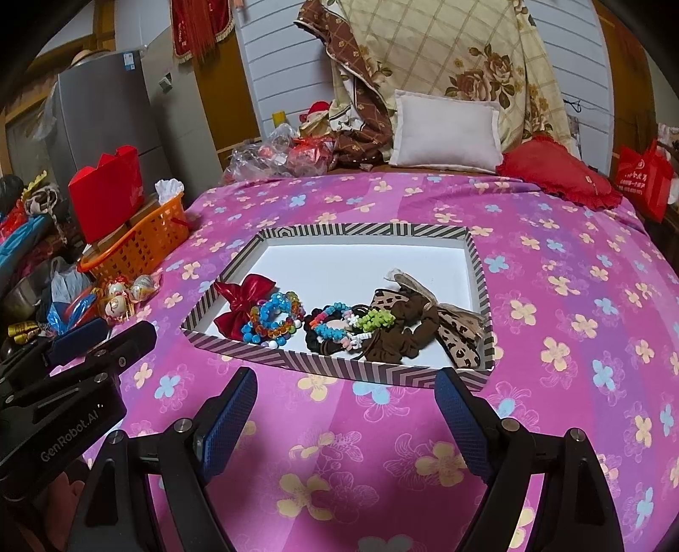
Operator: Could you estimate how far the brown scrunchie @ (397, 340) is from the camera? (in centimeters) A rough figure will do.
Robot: 22 cm
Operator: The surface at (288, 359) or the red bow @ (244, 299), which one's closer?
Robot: The surface at (288, 359)
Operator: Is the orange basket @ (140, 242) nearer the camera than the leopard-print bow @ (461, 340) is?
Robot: No
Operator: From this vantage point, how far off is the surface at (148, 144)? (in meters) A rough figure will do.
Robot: 0.91 m
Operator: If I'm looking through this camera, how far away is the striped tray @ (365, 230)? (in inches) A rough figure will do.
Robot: 15 in
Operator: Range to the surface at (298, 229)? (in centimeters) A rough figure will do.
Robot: 40 cm
